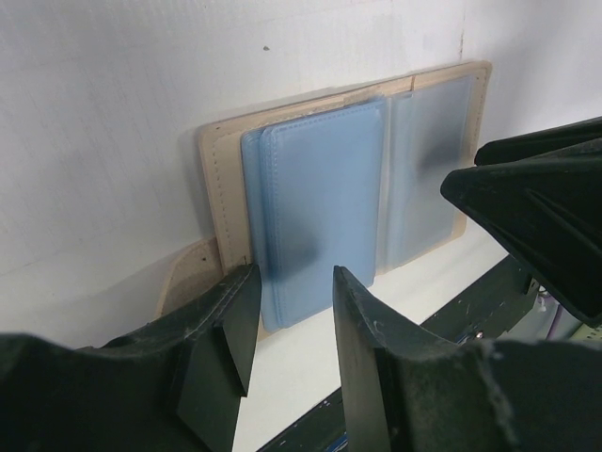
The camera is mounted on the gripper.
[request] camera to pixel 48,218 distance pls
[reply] 10.1 centimeters
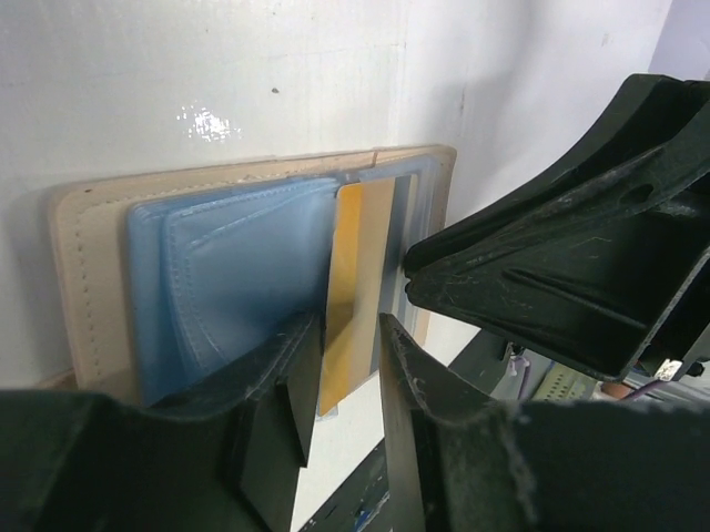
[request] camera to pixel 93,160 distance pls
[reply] 8.2 centimeters
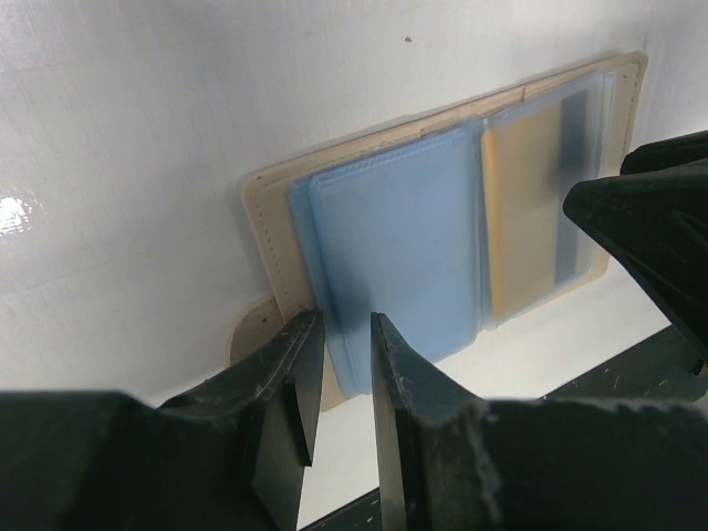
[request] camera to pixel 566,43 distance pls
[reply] 14.8 centimeters
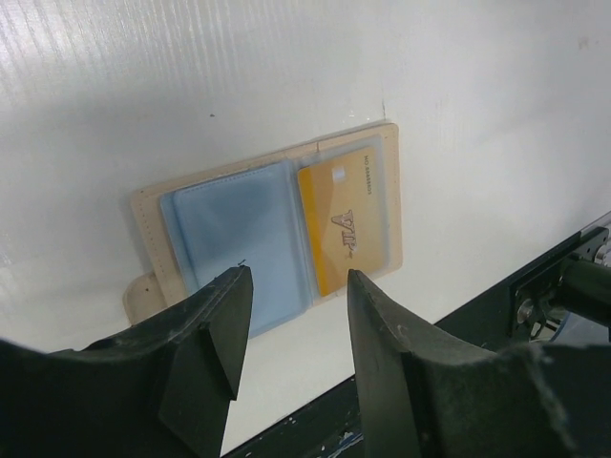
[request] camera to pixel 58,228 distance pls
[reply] 15.6 centimeters
